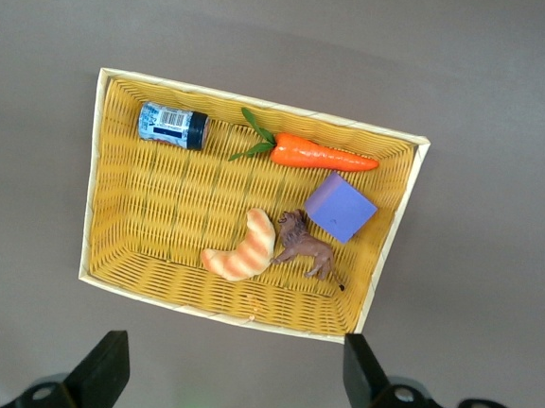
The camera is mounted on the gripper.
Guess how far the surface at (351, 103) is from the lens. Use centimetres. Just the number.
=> 47.7
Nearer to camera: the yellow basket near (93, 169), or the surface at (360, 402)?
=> surface at (360, 402)
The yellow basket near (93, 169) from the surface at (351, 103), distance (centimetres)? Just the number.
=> 33.5
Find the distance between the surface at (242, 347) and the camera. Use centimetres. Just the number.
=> 58.0
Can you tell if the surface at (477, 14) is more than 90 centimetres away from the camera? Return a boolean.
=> False
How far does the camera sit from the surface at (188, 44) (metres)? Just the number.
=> 0.460
